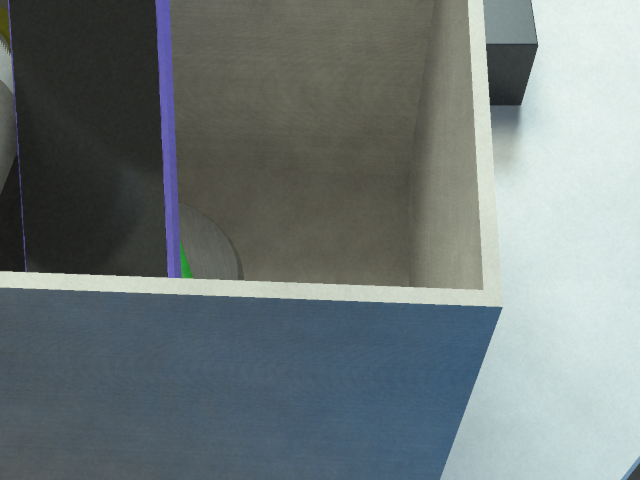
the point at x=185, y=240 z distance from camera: 47.3 cm
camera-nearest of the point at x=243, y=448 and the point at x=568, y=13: the point at x=243, y=448
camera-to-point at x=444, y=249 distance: 36.2 cm
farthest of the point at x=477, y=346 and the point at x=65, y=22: the point at x=65, y=22
